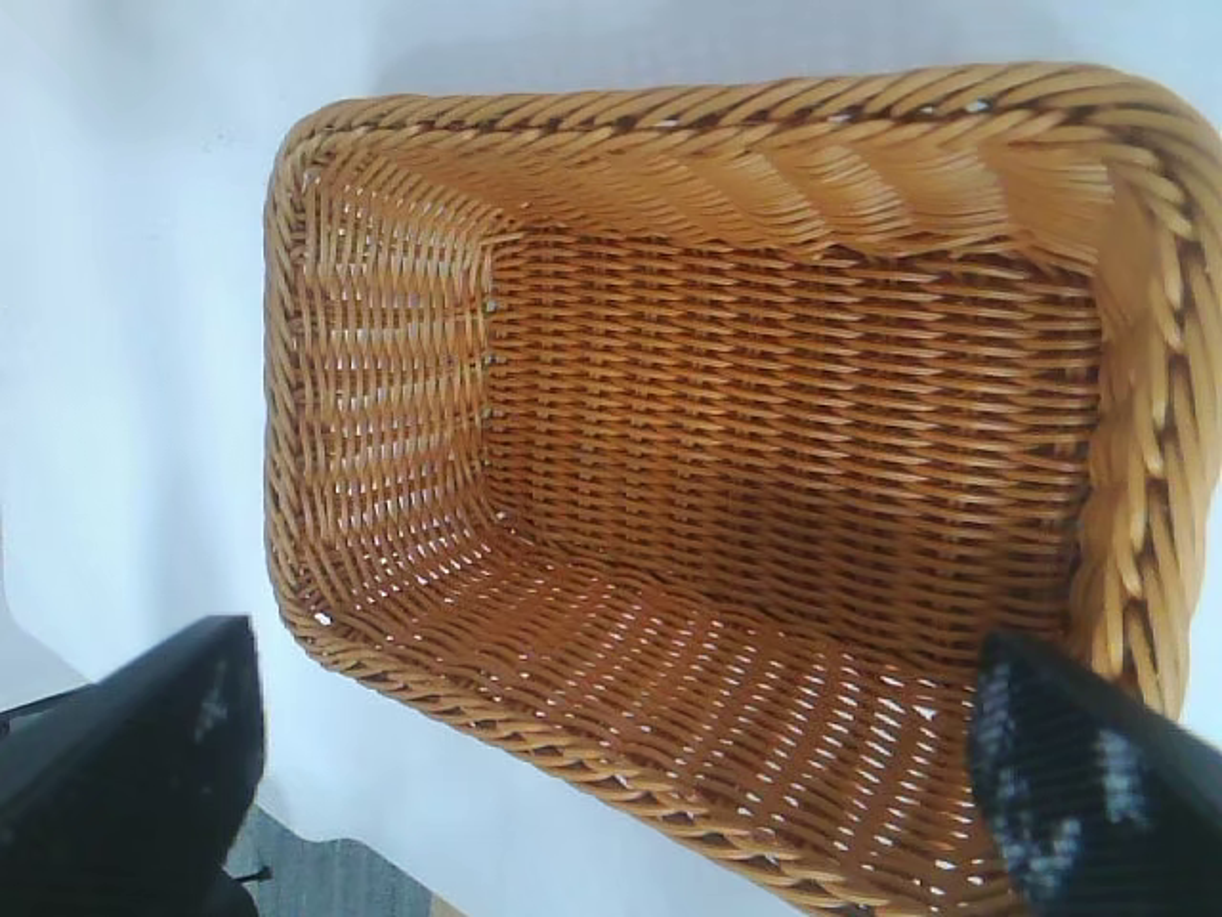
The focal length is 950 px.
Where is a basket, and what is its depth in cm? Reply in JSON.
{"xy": [289, 383], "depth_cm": 33.6}
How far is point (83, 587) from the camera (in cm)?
68.2
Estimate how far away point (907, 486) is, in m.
0.286
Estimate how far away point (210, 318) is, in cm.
53.0
